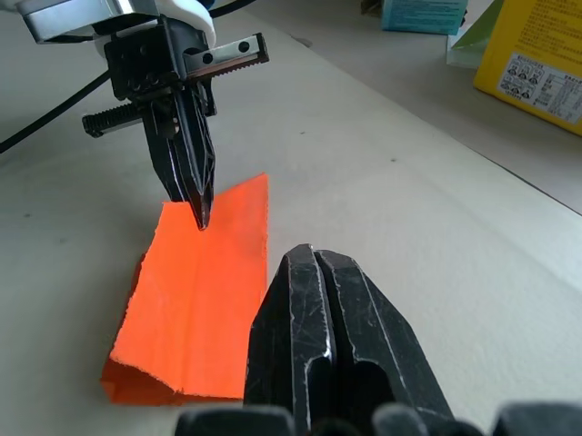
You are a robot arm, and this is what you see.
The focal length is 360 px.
Pick the nearer of pixel 530,24 and pixel 443,244. pixel 443,244
Need the farther of pixel 423,201 and pixel 384,133 from the camera. pixel 384,133
Depth check: is pixel 294,223 in front of pixel 229,399 from the camera's point of view? Write 1 for yes and 0 for no. 0
I'd like the distance from the camera to pixel 235,211. (in cm) Just the number. 20.7
Please compute the straight-line distance between pixel 423,201 and pixel 235,211. (in cm) Just the number. 11.1
Distance between pixel 443,244 and pixel 530,24 please
(in cm) Just the number. 18.7
Please estimate how far pixel 229,399 lies from pixel 294,223. (in cm) Just the number. 9.4
